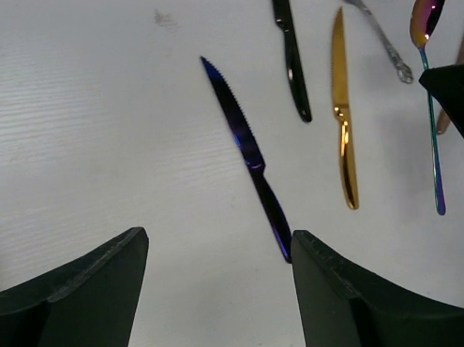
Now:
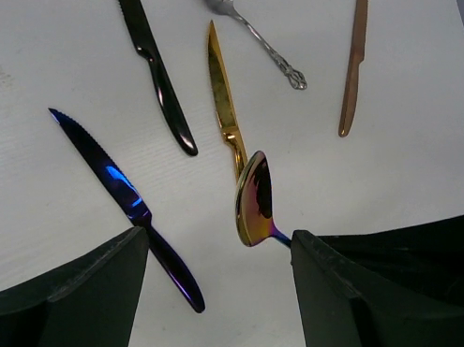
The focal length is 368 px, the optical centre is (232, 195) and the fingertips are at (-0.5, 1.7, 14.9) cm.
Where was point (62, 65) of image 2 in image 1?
[216, 22]
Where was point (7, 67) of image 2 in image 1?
[176, 16]
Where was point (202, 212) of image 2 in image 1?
[307, 174]
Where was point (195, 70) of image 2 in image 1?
[321, 47]
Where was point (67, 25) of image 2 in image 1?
out of view
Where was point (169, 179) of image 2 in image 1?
[284, 137]
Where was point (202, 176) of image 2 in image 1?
[312, 141]
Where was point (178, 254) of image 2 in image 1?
[281, 206]
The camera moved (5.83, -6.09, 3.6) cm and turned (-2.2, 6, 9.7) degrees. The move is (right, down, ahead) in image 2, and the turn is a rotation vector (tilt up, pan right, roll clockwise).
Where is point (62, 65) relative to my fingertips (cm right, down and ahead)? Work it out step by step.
Match in image 1: (216, 22)
Lens distortion: small
Corrected for the turn = (216, 22) rotated by (2.2, -6, -9.7) degrees = (145, 11)
Disparity in x = 145 − 62 = 83 px
Pixels from centre = 145 − 232 = -87 px
Depth = (focal length × move right − pixels from centre × move ahead) ÷ disparity = (368 × 5.83 − (-87) × 3.6) ÷ 83 = (2145.44 − (-313.2)) ÷ 83 = 2458.64 ÷ 83 = 29.6 cm
Right of the camera ≈ -13.9 cm
Down from the camera ≈ -10.5 cm
From the fingertips = (right, down, depth) − fingertips = (-13.9, -10.5, 29.6) − (-0.5, 1.7, 14.9) = (-13.4, -12.2, 14.7) cm
Between the fingers? no
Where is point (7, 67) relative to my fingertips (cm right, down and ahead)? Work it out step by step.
Match in image 1: (176, 16)
Lens distortion: small
Corrected for the turn = (176, 16) rotated by (2.2, -6, -9.7) degrees = (102, 9)
Disparity in x = 102 − 7 = 95 px
Pixels from centre = 102 − 232 = -130 px
Depth = (focal length × move right − pixels from centre × move ahead) ÷ disparity = (368 × 5.83 − (-130) × 3.6) ÷ 95 = (2145.44 − (-468)) ÷ 95 = 2613.44 ÷ 95 = 27.5 cm
Right of the camera ≈ -17.0 cm
Down from the camera ≈ -9.7 cm
From the fingertips = (right, down, depth) − fingertips = (-17.0, -9.7, 27.5) − (-0.5, 1.7, 14.9) = (-16.5, -11.4, 12.6) cm
Between the fingers? no
